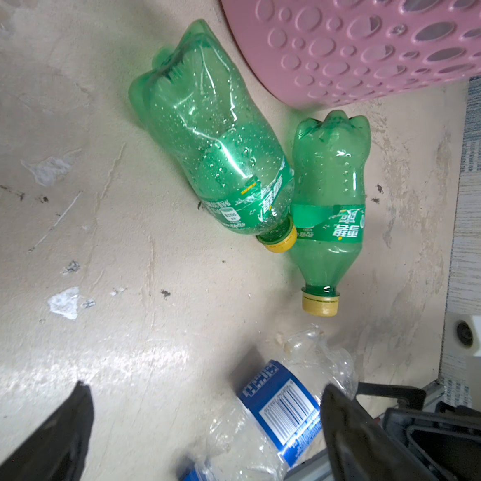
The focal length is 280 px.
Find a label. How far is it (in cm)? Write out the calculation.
Position in the image: (286, 411)
Edges: (263, 428), (308, 391)
Size in pixels = √((308 − 263)² + (428 − 391)²) = 58 px
Real size ≈ 4.0 cm
Distance = focal length × real size / size in pixels = 280 × 4.0 / 58 = 19.3 cm
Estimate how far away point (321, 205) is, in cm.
22.8
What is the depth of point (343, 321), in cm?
34.0
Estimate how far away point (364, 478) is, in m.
0.07
